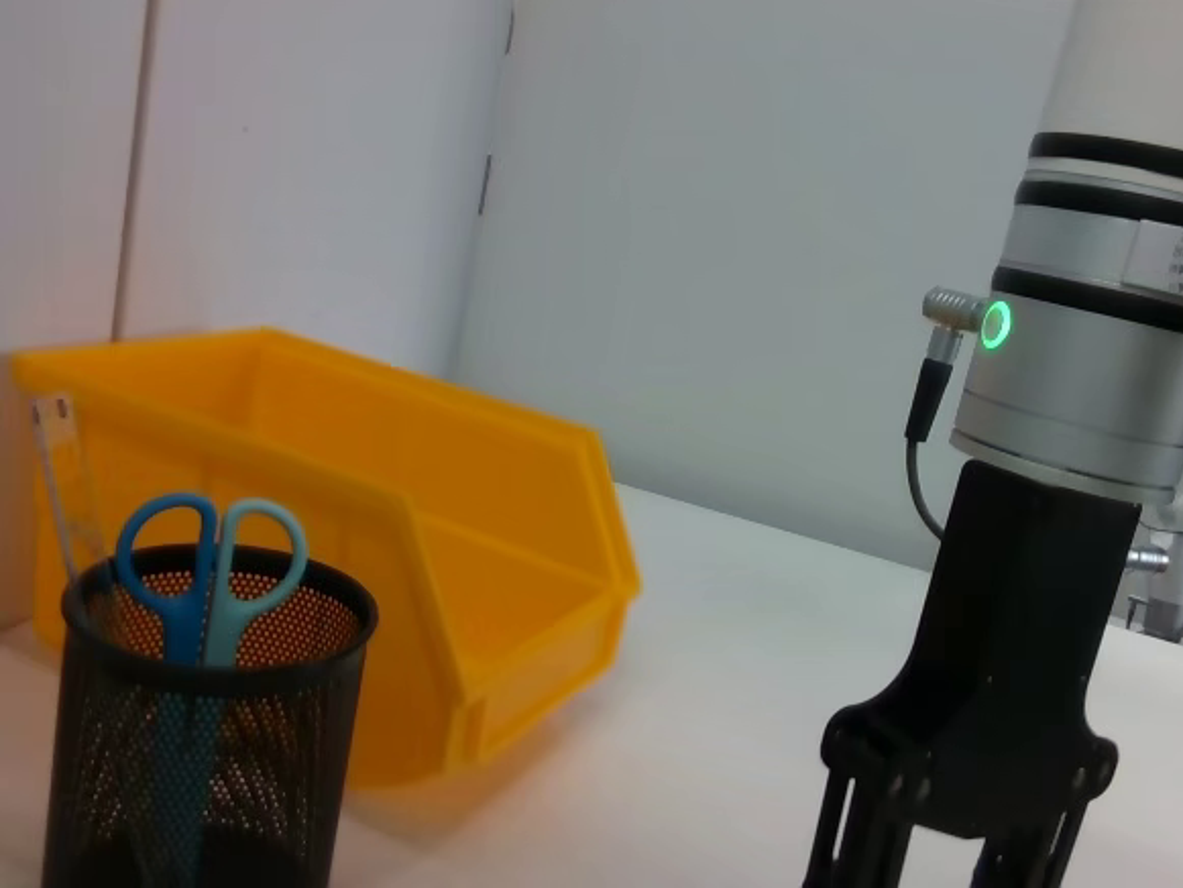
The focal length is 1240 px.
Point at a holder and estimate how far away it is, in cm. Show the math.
Pixel: (202, 746)
Endpoints: (60, 717), (348, 736)
Size in pixels = √((348 - 60)² + (736 - 717)²) = 289 px
Real size ≈ 7.4 cm
Distance from the camera = focal length × real size / size in pixels = 1240 × 7.4 / 289 = 31.8 cm
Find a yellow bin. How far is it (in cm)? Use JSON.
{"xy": [469, 522], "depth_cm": 55.1}
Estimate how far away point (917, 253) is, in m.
0.823
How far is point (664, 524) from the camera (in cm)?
80.7
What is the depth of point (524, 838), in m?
0.442
